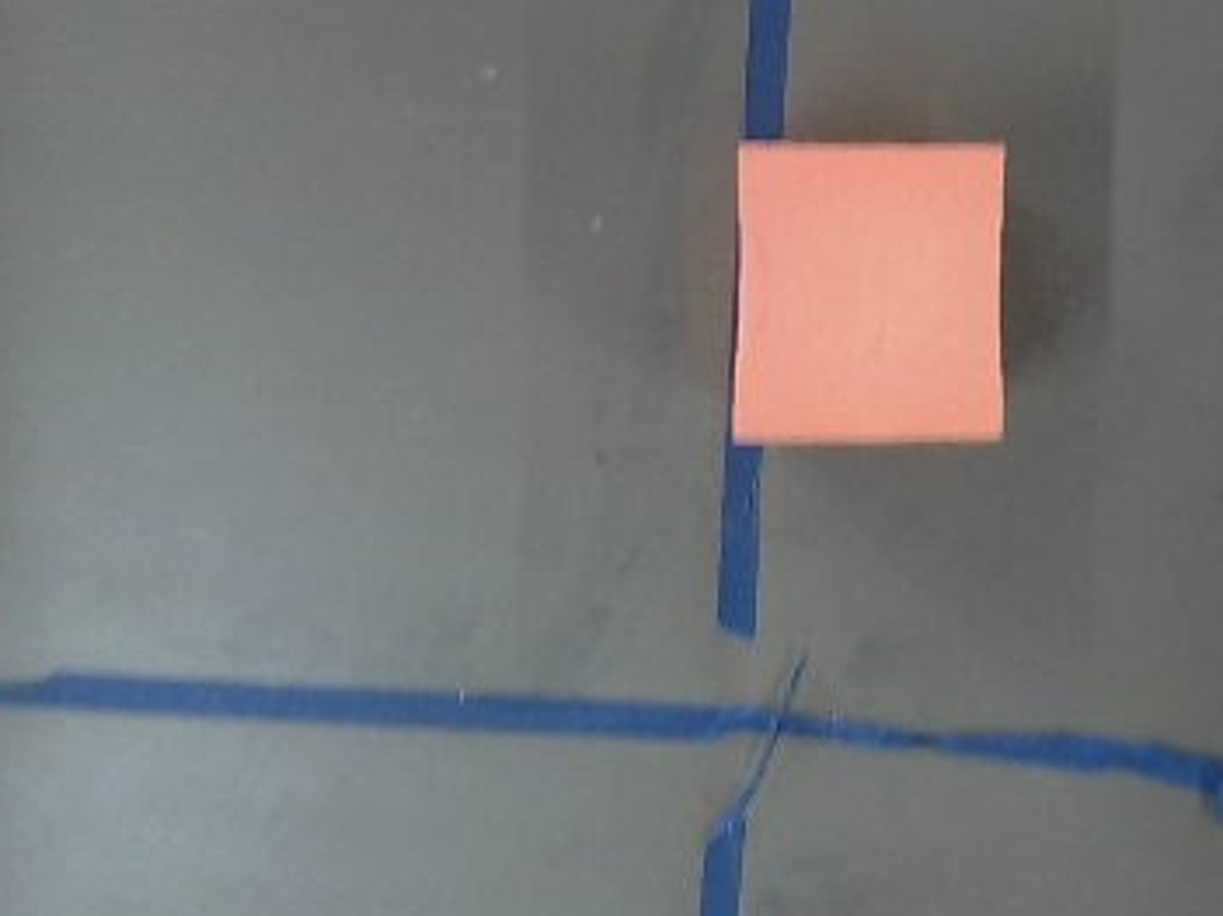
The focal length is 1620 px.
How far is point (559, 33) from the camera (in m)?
0.398
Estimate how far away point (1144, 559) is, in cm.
42.0
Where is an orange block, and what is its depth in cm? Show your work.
Position in the image: (865, 242)
Endpoints: (867, 148), (867, 440)
Apparent size = 440 − 148 = 292 px
True size ≈ 6.3 cm
Depth = focal length × true size ÷ apparent size = 1620 × 6.3 ÷ 292 = 35.0 cm
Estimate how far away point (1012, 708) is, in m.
0.425
